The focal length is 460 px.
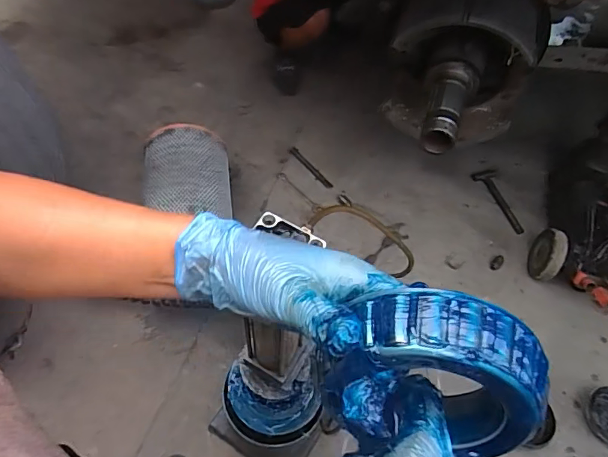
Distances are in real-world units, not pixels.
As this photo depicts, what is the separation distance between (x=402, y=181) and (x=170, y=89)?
3.358 ft

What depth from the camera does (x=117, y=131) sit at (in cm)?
187.5

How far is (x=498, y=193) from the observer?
5.775 ft

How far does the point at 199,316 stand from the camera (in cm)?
145.2

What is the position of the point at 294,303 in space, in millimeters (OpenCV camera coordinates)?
(-5, 41, 253)

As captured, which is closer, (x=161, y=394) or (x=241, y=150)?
(x=161, y=394)

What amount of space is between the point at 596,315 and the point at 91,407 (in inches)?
61.93

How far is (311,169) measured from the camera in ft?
5.947

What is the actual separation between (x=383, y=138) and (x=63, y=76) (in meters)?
1.378

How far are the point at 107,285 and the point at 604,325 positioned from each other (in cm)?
166.3

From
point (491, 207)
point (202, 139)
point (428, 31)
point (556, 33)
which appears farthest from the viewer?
point (556, 33)

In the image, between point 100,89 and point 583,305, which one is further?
point 100,89

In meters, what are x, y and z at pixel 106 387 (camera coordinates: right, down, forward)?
(-0.564, 0.454, 1.319)

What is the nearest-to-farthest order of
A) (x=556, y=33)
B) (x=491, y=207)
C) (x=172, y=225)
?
(x=172, y=225)
(x=491, y=207)
(x=556, y=33)

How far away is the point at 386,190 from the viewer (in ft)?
6.078

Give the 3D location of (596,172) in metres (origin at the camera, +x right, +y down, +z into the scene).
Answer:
(1.007, -0.193, 1.590)

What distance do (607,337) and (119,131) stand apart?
192.1 centimetres

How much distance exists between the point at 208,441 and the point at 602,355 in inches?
48.58

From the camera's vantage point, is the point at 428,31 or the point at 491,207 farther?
the point at 491,207

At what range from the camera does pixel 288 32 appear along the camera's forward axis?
172.2 cm

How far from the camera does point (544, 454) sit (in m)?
1.293

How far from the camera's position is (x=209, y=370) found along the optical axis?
136.6 cm

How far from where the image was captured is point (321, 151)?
6.158ft
